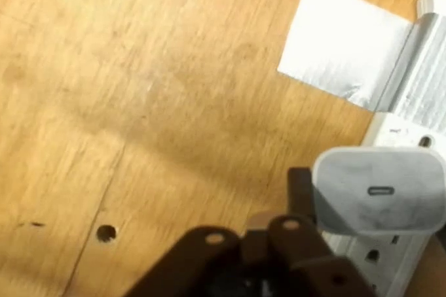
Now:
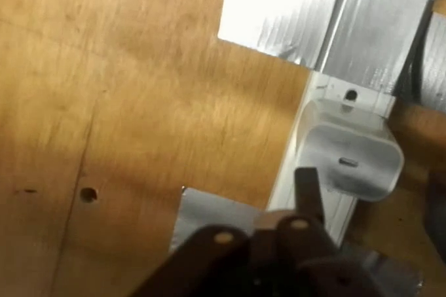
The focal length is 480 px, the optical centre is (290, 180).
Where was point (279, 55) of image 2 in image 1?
[341, 95]
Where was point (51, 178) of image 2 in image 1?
[66, 211]
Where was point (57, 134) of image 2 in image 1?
[81, 161]
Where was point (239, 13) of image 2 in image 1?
[303, 47]
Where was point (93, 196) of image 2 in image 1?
[112, 235]
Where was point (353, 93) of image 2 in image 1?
[427, 139]
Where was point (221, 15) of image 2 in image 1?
[284, 47]
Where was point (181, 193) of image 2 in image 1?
hidden
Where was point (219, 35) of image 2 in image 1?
[279, 68]
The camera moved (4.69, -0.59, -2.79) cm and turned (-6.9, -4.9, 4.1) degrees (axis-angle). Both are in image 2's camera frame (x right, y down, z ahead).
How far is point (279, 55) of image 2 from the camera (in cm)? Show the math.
Same point in image 1: (341, 95)
Lens distortion: small
Without the rotation = (341, 95) rotated by (6.9, 4.9, -4.1) degrees = (377, 27)
Disparity in x = 377 - 279 = 98 px
Pixels from centre = 377 - 290 = 87 px
Depth = (focal length * move right - pixels from centre * move ahead) / disparity = (480 * 4.69 - 87 * (-2.79)) / 98 = (2251.2 - (-242.73)) / 98 = 2493.93 / 98 = 25.4 cm
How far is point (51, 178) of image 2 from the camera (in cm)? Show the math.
Same point in image 1: (66, 211)
Lens distortion: small
Without the rotation = (66, 211) rotated by (6.9, 4.9, -4.1) degrees = (115, 167)
Disparity in x = 115 - 51 = 64 px
Pixels from centre = 115 - 290 = -175 px
Depth = (focal length * move right - pixels from centre * move ahead) / disparity = (480 * 4.69 - (-175) * (-2.79)) / 64 = (2251.2 - 488.25) / 64 = 1762.95 / 64 = 27.5 cm
